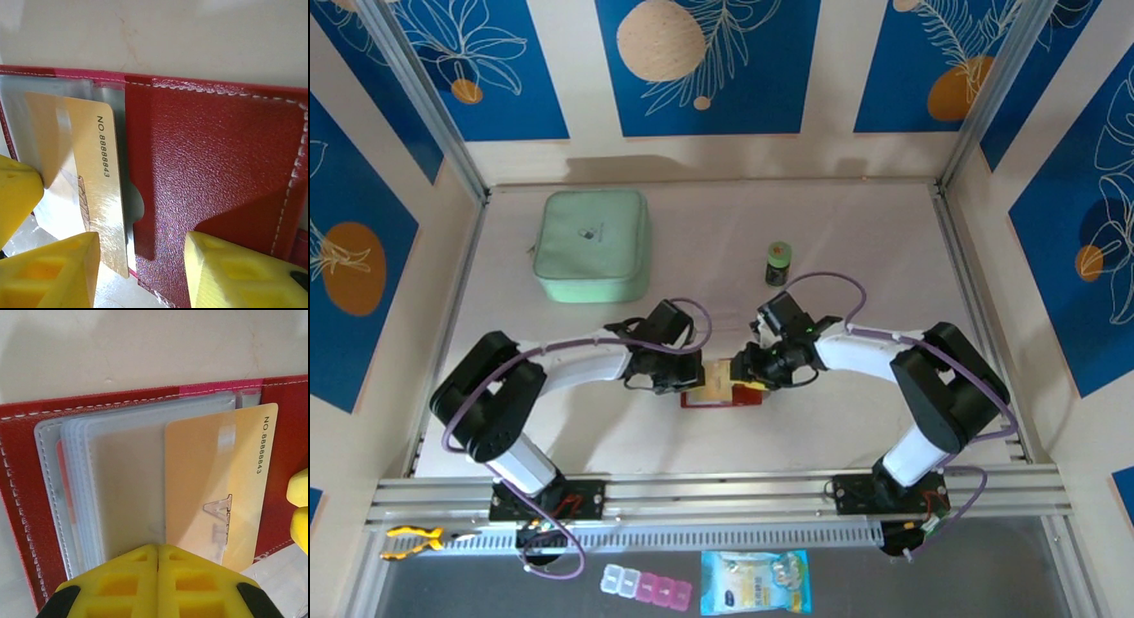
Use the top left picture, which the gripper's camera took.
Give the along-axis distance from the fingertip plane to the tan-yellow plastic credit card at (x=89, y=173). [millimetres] 22mm.
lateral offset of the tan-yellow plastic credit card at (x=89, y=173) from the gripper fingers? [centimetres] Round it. Left: 2cm.
